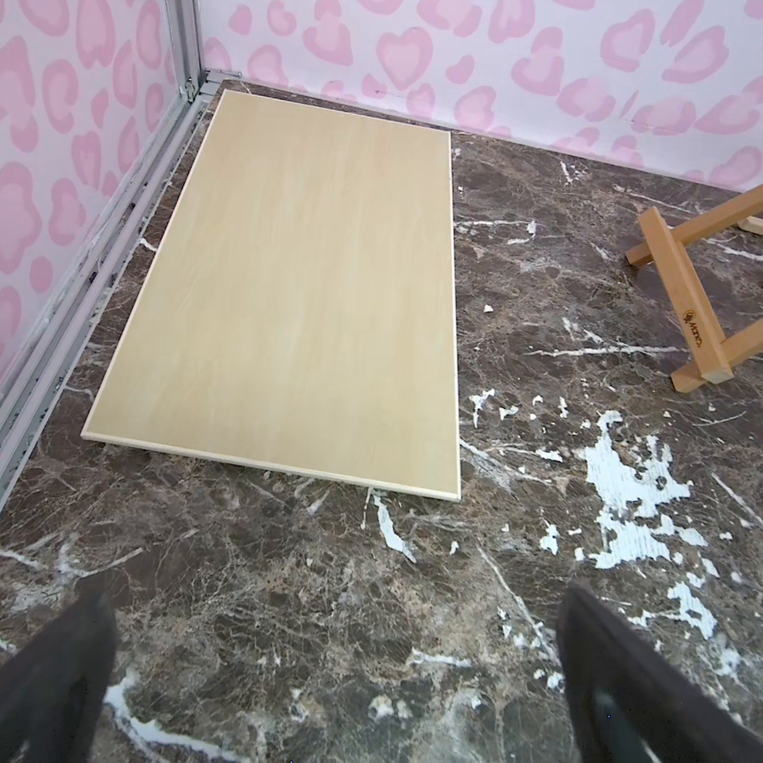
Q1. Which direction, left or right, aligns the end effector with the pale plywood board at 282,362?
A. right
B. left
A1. B.

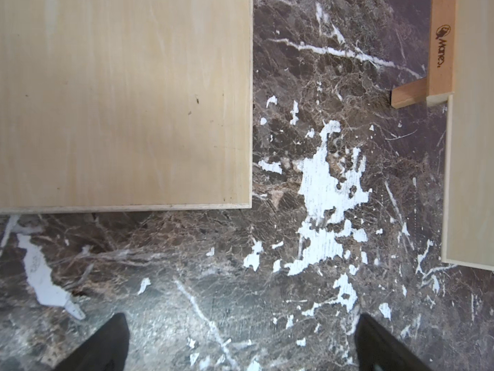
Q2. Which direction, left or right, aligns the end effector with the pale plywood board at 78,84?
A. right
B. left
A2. B.

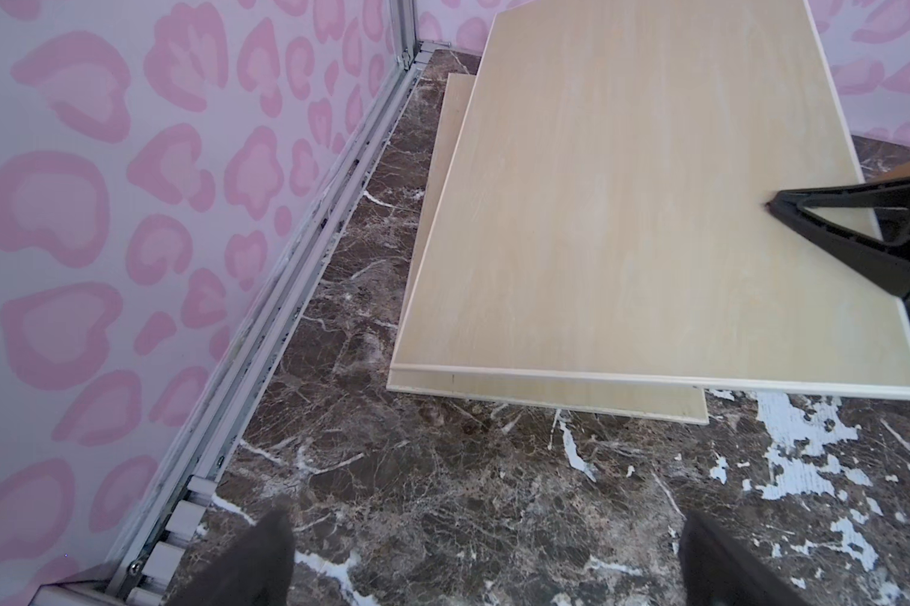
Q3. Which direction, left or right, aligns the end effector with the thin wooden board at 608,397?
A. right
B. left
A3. A.

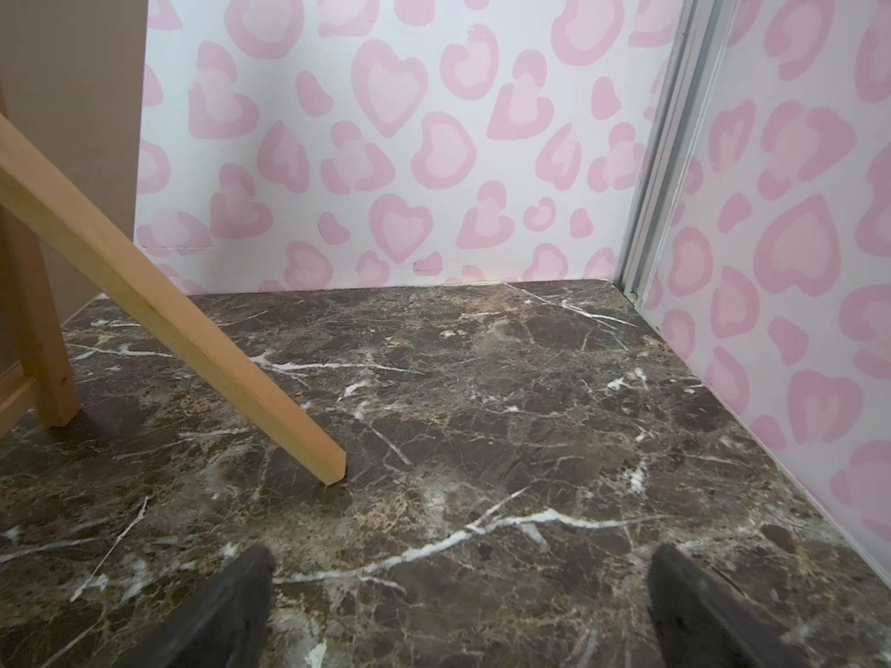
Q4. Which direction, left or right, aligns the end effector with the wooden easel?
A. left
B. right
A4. A.

